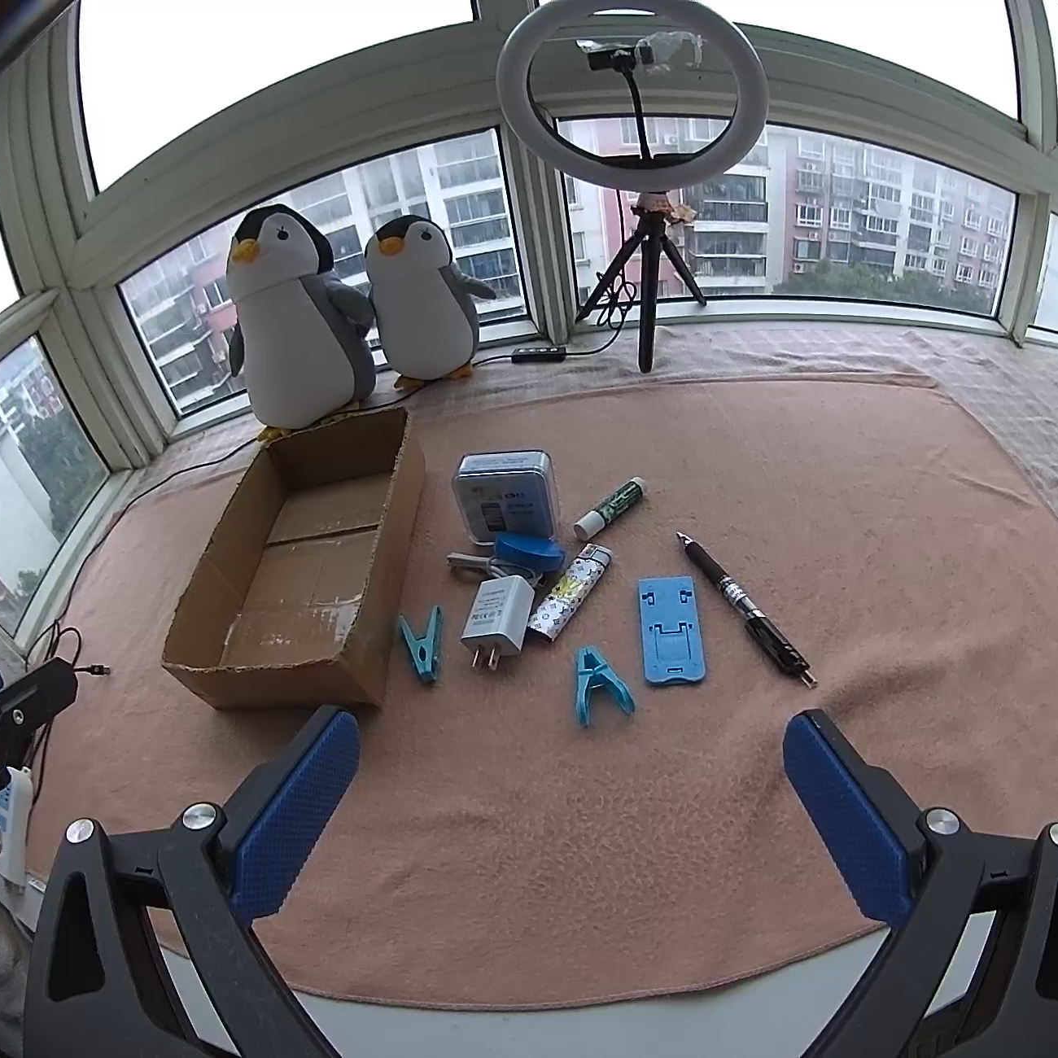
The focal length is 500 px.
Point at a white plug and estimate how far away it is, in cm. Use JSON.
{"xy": [501, 608], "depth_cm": 30.8}
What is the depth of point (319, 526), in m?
0.420
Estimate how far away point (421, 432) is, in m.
0.515
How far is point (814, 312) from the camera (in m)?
0.635
